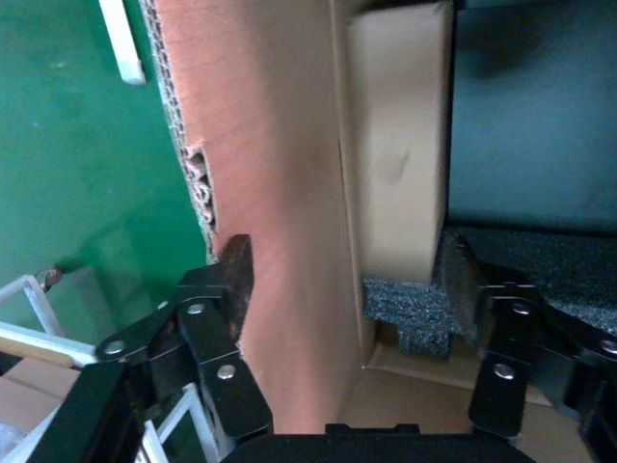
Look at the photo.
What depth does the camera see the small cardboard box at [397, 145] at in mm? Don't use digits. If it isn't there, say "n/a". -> Two hundred eighty-six millimetres.
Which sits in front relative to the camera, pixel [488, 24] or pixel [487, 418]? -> Pixel [487, 418].
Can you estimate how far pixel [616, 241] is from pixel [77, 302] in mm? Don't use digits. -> One thousand nine hundred five millimetres.
